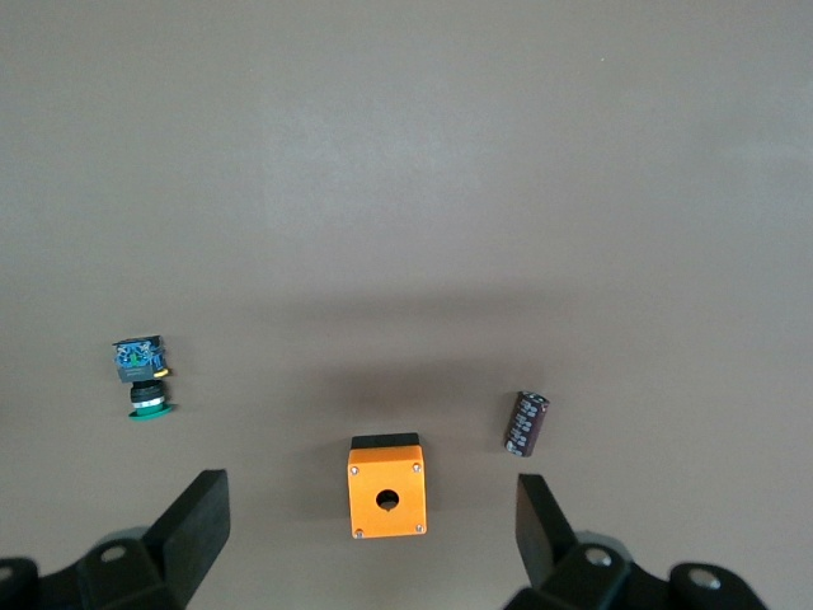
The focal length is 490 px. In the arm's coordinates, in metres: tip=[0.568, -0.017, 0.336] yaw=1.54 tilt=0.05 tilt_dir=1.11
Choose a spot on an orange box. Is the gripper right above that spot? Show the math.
Orange box: at (385, 464)
Spot straight below the gripper: (381, 320)
Error right in the picture ≈ 0.002 m
Error up in the picture ≈ -0.128 m
Picture right, in the arm's axes = (cos(yaw), sin(yaw)) = (cos(1.54), sin(1.54)) = (0.031, 1.000)
Picture up, in the arm's axes = (-sin(yaw), cos(yaw)) = (-1.000, 0.031)
Move = error right × picture right + error up × picture up = 0.002 × (0.031, 1.000) + (-0.128) × (-1.000, 0.031) = (0.128, -0.002) m
Target = tip + move = (0.568, -0.017) + (0.128, -0.002) = (0.696, -0.019) m
Length of the move = √(0.128² + (-0.002)²) = 0.128 m
Lined up (within 0.02 m)? 0.128 ≥ 0.02, so no
